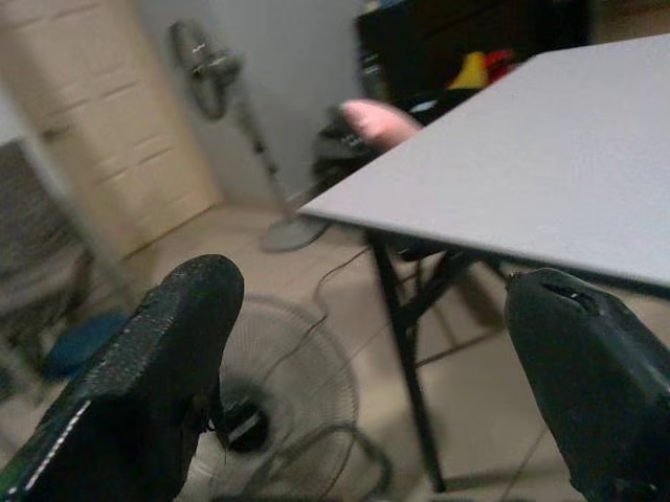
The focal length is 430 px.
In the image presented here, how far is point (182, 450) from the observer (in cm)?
6.9

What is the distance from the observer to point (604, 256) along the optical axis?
311 millimetres

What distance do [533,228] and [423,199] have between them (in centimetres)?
14.5

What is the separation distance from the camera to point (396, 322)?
66.2 centimetres

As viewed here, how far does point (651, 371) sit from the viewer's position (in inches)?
2.40

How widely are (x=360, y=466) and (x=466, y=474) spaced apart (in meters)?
0.220

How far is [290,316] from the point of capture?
80.6 cm

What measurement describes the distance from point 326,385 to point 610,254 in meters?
0.612

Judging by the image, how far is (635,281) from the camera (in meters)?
0.277

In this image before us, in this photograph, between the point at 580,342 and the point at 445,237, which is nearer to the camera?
the point at 580,342

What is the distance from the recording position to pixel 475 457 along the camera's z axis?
847mm

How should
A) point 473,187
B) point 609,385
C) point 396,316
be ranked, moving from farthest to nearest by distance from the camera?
point 396,316
point 473,187
point 609,385

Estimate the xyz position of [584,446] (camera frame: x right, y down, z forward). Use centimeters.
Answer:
(4.3, 3.4, 7.3)

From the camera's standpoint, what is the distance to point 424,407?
2.430 feet

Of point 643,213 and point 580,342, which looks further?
point 643,213

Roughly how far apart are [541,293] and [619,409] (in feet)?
0.078

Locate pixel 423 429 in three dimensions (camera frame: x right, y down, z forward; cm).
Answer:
(15.4, 31.8, 76.4)

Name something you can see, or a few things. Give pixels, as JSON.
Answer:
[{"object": "standing fan", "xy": [210, 65]}, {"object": "pale door", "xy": [95, 126]}]
